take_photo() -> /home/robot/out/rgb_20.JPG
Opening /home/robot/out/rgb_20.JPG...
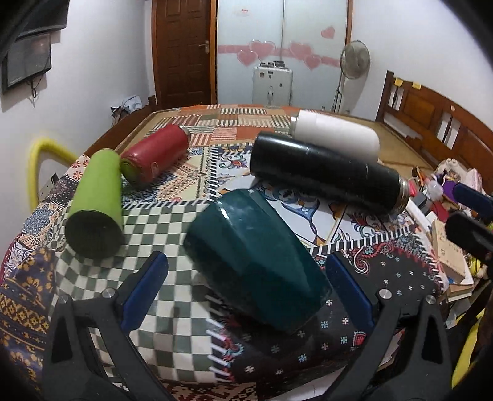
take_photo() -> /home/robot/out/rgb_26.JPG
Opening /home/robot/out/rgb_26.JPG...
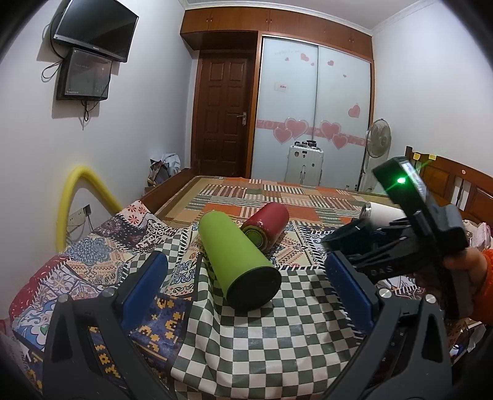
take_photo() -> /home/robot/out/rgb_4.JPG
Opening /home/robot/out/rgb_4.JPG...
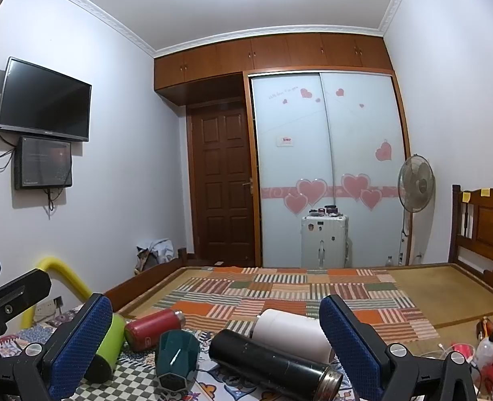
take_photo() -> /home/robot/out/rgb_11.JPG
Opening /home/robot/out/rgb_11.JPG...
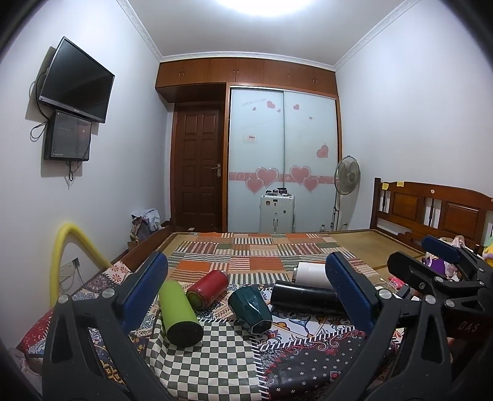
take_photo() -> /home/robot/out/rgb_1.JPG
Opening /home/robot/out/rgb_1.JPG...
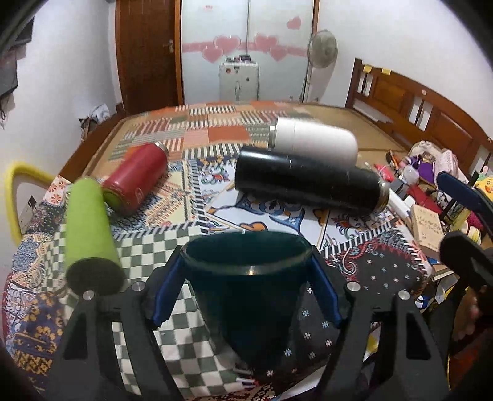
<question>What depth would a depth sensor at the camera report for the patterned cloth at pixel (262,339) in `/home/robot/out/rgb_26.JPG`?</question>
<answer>6.0 inches from the camera.</answer>
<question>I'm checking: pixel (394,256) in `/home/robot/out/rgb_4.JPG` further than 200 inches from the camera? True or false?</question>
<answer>False</answer>
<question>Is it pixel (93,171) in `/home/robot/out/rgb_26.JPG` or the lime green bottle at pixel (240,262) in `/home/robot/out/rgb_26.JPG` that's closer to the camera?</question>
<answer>The lime green bottle at pixel (240,262) in `/home/robot/out/rgb_26.JPG` is closer.</answer>
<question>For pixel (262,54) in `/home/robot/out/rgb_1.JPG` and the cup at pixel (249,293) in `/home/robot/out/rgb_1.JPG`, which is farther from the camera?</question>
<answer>Pixel (262,54) in `/home/robot/out/rgb_1.JPG` is further away.</answer>
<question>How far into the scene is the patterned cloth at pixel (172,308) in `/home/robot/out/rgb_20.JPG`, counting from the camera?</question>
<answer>4.9 inches, roughly.</answer>
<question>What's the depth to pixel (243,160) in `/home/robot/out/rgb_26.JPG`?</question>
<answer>Somewhere near 111.0 inches.</answer>
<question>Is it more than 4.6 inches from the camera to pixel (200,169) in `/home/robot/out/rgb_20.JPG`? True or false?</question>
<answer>True</answer>
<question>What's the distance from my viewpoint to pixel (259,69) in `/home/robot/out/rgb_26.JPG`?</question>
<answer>71.7 inches or so.</answer>
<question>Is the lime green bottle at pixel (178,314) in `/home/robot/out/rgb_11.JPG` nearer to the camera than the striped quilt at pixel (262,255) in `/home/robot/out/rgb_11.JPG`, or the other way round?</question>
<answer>The lime green bottle.</answer>
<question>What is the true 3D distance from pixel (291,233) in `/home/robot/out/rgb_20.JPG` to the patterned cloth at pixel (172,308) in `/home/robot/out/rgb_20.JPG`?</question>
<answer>4.3 inches</answer>
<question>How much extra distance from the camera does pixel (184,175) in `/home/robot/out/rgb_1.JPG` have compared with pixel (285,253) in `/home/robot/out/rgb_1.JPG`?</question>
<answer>by 6.7 inches</answer>
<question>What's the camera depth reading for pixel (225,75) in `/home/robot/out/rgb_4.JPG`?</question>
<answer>Estimated at 91.4 inches.</answer>
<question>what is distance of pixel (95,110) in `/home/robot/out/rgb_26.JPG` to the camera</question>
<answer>32.9 inches from the camera.</answer>
